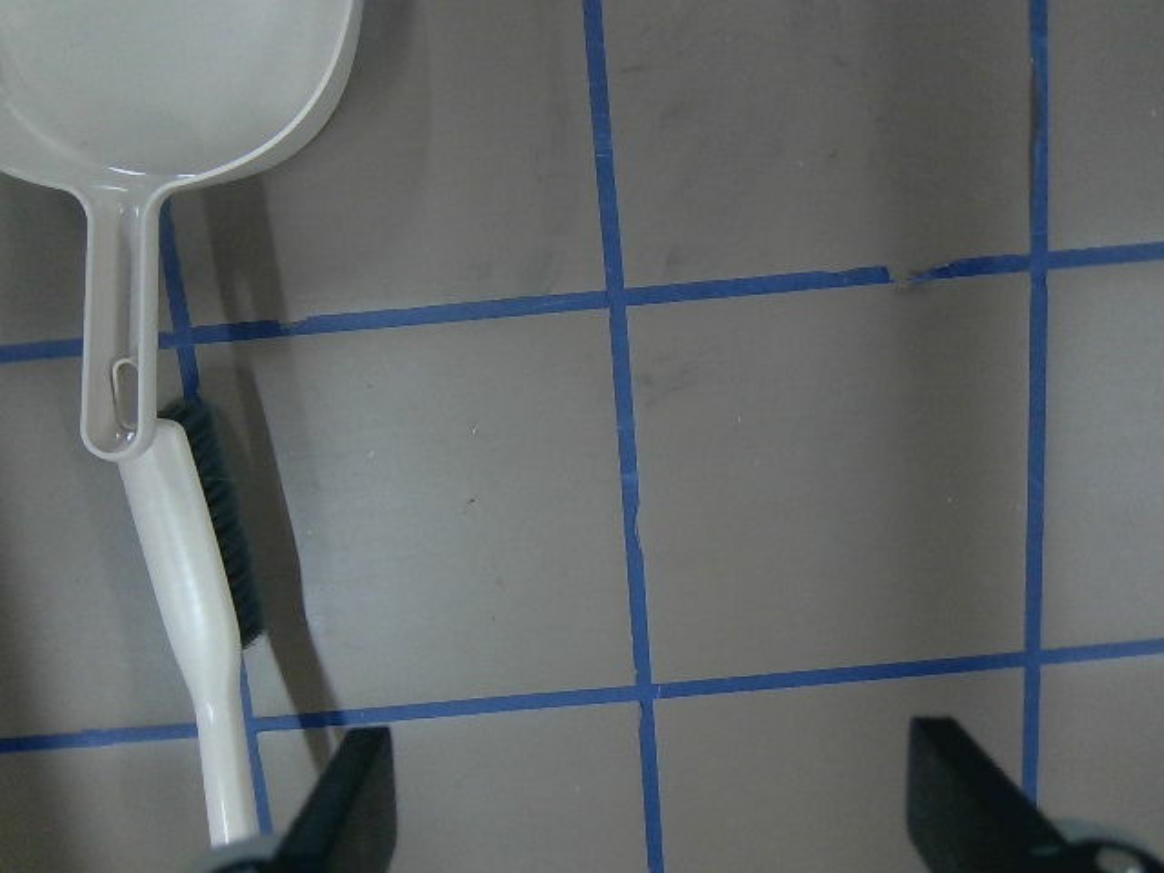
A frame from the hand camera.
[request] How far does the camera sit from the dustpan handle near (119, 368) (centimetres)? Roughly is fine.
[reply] Looks like 40cm.
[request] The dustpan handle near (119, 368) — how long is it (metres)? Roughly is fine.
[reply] around 0.13m
